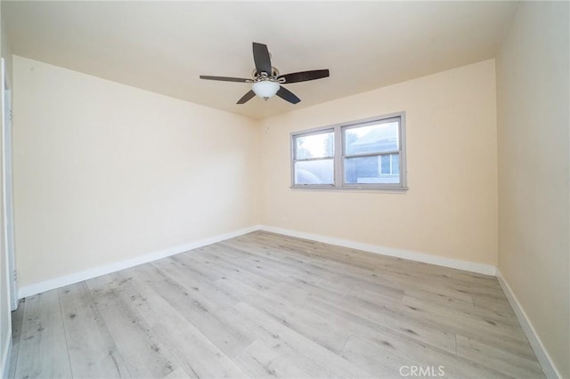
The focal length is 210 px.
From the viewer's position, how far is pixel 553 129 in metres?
1.27

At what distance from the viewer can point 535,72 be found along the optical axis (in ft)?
4.95

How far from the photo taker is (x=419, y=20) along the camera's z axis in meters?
1.87

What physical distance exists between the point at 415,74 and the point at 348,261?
2.80 metres

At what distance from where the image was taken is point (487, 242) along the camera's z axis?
2586mm

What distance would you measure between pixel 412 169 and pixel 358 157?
34.3 inches

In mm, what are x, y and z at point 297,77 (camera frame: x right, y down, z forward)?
(124, -1155, 2148)

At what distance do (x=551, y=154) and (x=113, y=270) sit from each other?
453 cm

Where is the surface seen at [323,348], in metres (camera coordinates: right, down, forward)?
(0.28, 1.16, 1.51)

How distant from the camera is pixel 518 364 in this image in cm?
134

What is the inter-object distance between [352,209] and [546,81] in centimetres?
260

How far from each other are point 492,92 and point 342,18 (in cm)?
212

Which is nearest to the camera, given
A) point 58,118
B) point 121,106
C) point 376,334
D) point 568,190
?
point 568,190

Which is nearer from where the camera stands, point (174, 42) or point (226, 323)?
point (226, 323)

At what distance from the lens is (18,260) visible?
227 centimetres

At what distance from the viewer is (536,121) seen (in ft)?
4.88

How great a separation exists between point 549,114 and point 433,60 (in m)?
1.64

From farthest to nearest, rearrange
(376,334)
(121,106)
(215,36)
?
(121,106) → (215,36) → (376,334)

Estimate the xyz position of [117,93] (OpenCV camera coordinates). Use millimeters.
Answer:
(-2364, -1348, 2928)

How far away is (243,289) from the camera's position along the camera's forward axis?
7.73 ft

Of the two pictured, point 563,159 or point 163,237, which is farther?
point 163,237

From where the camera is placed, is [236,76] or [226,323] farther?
[236,76]

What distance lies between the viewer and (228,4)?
5.52 feet
